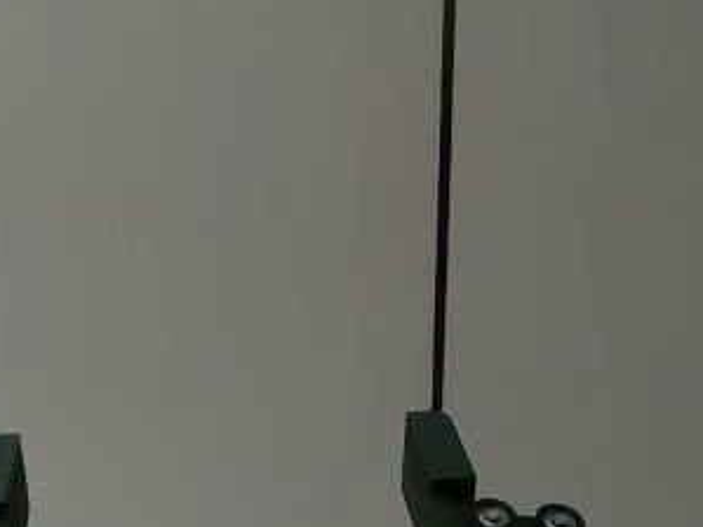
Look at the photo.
the point at (325, 147) vs the point at (172, 443) closest: The point at (325, 147).
the point at (67, 339) depth estimate: 37.8 centimetres.
camera depth of the point at (605, 311): 35.6 centimetres.
